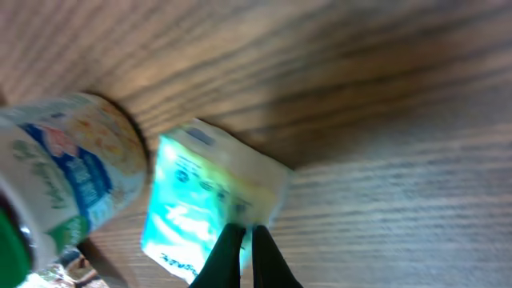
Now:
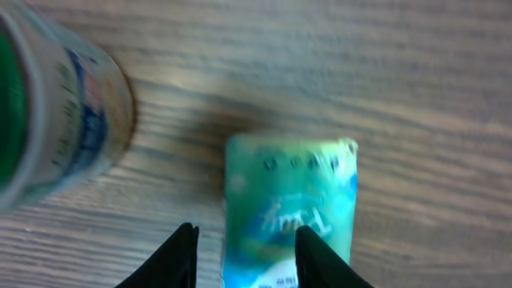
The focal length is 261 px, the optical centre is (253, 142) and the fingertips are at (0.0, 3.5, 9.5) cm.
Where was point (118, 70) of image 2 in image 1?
[99, 103]
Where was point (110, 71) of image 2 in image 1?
[83, 112]
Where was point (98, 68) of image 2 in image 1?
[66, 117]
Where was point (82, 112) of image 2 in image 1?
[55, 163]
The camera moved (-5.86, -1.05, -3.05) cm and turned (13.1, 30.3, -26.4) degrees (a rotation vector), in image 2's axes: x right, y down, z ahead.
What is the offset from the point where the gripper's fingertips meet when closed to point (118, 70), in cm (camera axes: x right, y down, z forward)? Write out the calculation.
Same point in image 1: (99, 103)
Lens distortion: small
Without the rotation = (99, 103) rotated by (-13.1, -30.3, 26.4) degrees = (-129, 10)
Shift in x = -129 − 118 = -247 px
Pixels from centre = -129 − 253 = -382 px
Depth = (focal length × move right − pixels from centre × move ahead) / shift = (261 × (-5.86) − (-382) × (-3.05)) / (-247) = (-1529.46 − 1165.1) / (-247) = -2694.56 / (-247) = 10.9 cm
Right of the camera = (x − centre x) × depth / focal length = (118 − 253) × 10.9 / 261 = -5.6 cm
Down from the camera = (y − centre y) × depth / focal length = (70 − 142) × 10.9 / 261 = -3.0 cm
From the fingertips = (right, down, depth) − fingertips = (-5.6, -3.0, 10.9) − (0.0, 3.5, 9.5) = (-5.6, -6.5, 1.4) cm
Is that point where the fingertips would close? no
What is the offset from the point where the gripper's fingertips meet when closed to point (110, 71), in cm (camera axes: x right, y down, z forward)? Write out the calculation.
Same point in image 1: (83, 112)
Lens distortion: small
Without the rotation = (83, 112) rotated by (-13.1, -30.3, 26.4) degrees = (-179, 2)
Shift in x = -179 − 110 = -289 px
Pixels from centre = -179 − 253 = -432 px
Depth = (focal length × move right − pixels from centre × move ahead) / shift = (261 × (-5.86) − (-432) × (-3.05)) / (-289) = (-1529.46 − 1317.6) / (-289) = -2847.06 / (-289) = 9.9 cm
Right of the camera = (x − centre x) × depth / focal length = (110 − 253) × 9.9 / 261 = -5.4 cm
Down from the camera = (y − centre y) × depth / focal length = (71 − 142) × 9.9 / 261 = -2.7 cm
From the fingertips = (right, down, depth) − fingertips = (-5.4, -2.7, 9.9) − (0.0, 3.5, 9.5) = (-5.4, -6.2, 0.4) cm
Is that point where the fingertips would close? no
